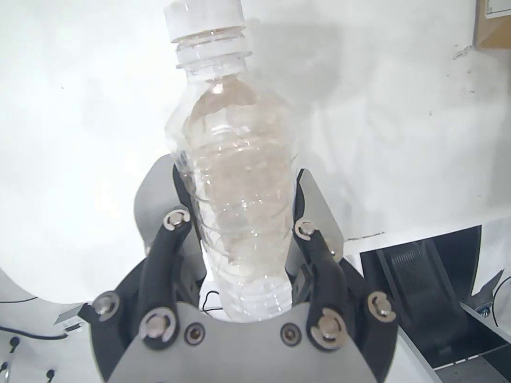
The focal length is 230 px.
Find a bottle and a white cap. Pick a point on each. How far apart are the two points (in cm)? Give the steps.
Bottle: pixel (231, 135), depth ≈ 8.9 cm
White cap: pixel (195, 13), depth ≈ 7.8 cm
Difference across the image ≈ 4.4 cm
Depth difference = 8.9 - 7.8 = 1.1 cm
Total distance = √(difference across the image² + depth difference²) = √(4.4² + 1.1²) = 4.5 cm
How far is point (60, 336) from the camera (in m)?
1.312
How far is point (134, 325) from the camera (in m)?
0.066
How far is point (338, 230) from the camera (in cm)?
9.7
